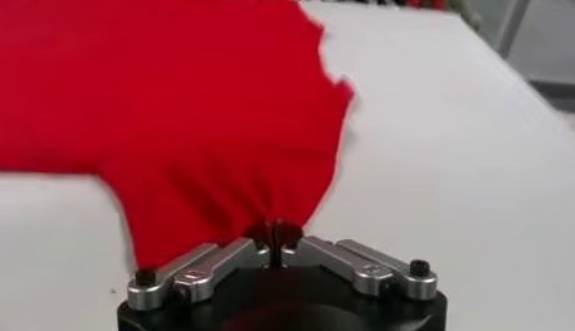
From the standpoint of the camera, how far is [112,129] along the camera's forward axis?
32.0cm

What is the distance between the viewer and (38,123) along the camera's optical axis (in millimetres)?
317

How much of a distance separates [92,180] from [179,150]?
6.1 cm

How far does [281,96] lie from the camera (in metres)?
0.382

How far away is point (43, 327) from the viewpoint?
193mm

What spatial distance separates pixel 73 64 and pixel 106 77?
4.3 centimetres

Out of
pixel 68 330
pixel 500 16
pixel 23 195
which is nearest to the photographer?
pixel 68 330

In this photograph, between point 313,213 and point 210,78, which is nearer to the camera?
point 313,213

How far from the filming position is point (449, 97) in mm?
421

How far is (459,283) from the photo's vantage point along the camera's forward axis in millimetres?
233

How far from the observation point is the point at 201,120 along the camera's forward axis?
1.109 ft

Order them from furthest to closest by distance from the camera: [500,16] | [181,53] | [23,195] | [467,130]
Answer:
[500,16] > [181,53] > [467,130] > [23,195]

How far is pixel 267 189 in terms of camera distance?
10.73 inches

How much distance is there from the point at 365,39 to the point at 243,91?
23.0 cm

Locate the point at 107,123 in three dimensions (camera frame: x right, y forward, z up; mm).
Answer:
(-141, 325, 33)

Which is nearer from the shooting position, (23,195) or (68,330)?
(68,330)

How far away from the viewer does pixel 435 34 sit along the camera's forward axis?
58.0cm

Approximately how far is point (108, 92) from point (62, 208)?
14.4cm

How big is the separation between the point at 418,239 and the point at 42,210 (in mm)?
232

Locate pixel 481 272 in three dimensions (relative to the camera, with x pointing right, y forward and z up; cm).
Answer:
(11.1, 24.0, -6.1)

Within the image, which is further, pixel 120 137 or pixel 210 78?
pixel 210 78

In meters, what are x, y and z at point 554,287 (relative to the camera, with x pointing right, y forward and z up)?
(0.151, 0.235, -0.069)

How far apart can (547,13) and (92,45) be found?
90.64 inches
